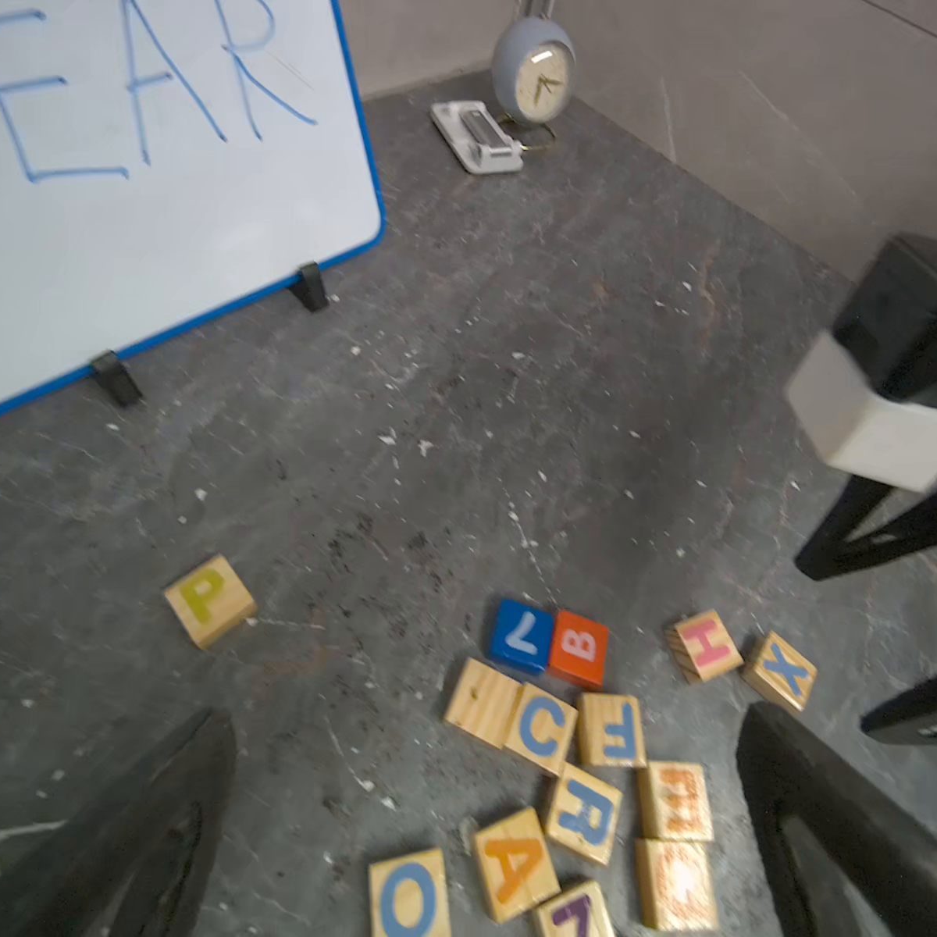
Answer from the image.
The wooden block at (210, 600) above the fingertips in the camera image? yes
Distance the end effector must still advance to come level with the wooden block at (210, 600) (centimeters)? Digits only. 13.5
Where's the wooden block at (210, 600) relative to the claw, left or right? left
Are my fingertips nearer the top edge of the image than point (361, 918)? yes
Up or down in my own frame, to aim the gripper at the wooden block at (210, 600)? down
